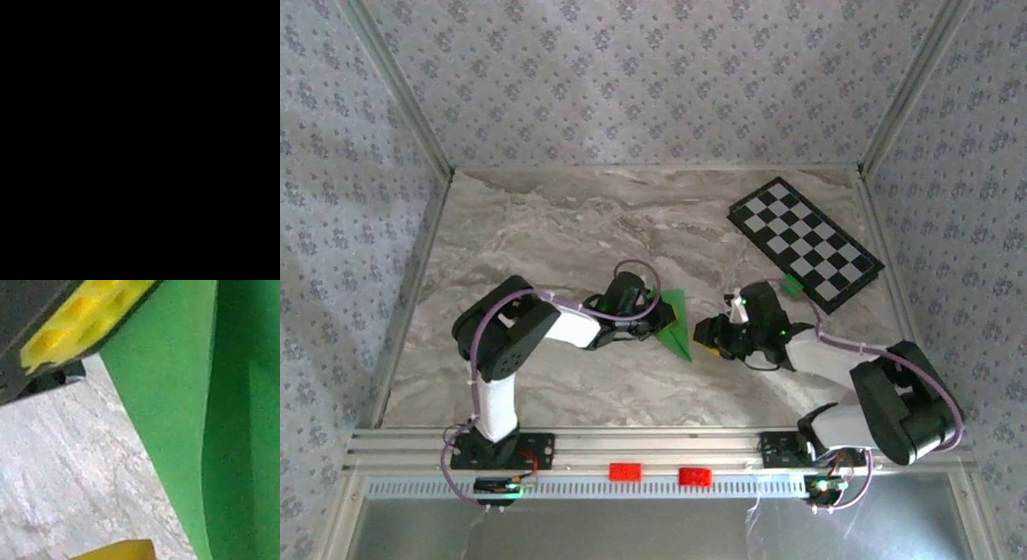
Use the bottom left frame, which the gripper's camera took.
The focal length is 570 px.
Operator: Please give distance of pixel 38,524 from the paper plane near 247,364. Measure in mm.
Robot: Estimated: 232 mm.
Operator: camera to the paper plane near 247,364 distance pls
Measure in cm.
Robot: I'd estimate 13.7 cm.
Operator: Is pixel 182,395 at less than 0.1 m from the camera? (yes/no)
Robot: No
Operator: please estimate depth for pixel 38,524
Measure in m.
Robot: Estimated at 0.343 m.
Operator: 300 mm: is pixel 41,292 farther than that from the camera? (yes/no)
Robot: No
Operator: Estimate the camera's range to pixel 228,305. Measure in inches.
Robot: I'd estimate 5.4 in.
